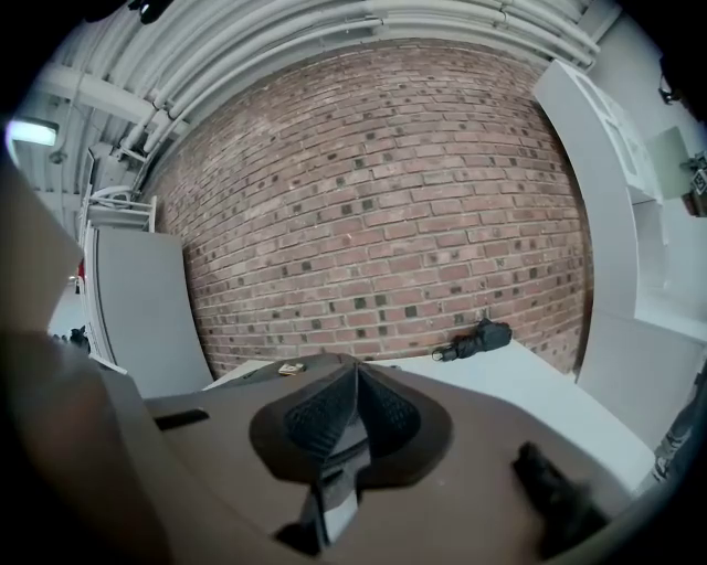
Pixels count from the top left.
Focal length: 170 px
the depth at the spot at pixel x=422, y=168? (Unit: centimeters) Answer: 52.4 centimeters
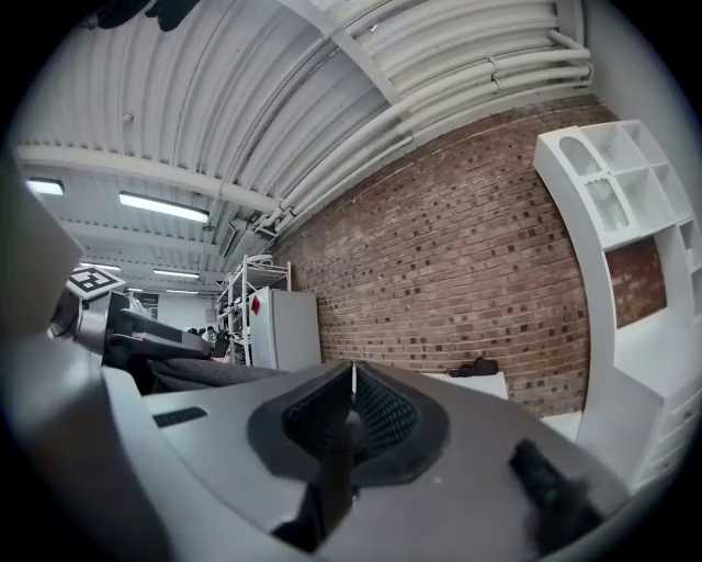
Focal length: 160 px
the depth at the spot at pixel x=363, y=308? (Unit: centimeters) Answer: 142.1 centimeters
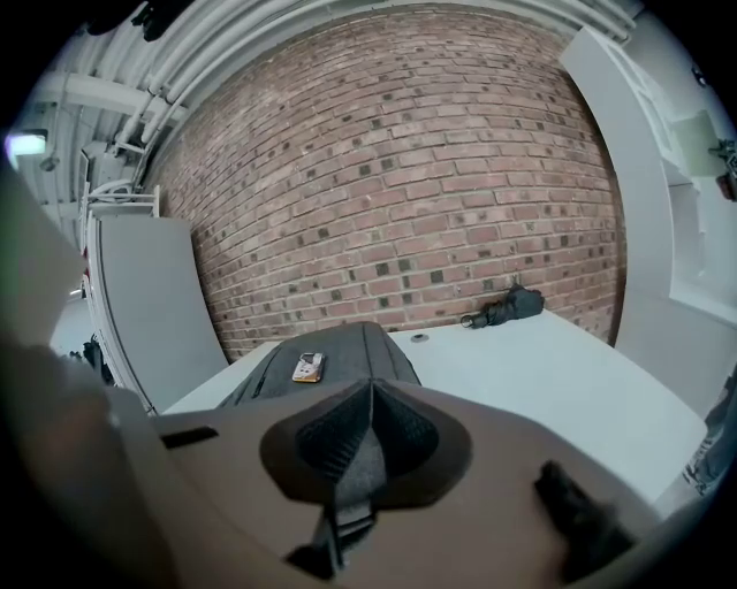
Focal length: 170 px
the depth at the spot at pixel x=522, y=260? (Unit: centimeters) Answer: 49.4 centimeters
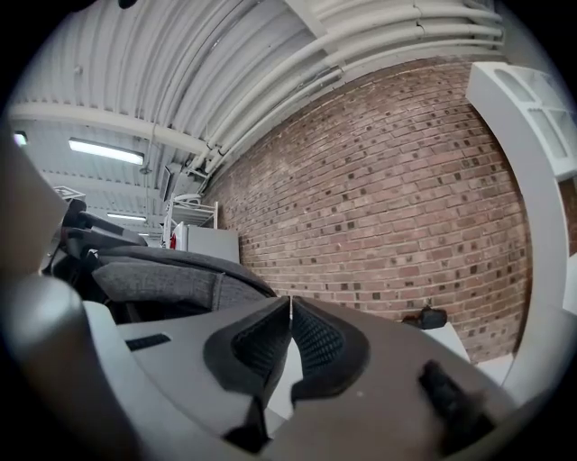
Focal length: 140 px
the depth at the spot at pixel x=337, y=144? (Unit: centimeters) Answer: 83.3 centimeters
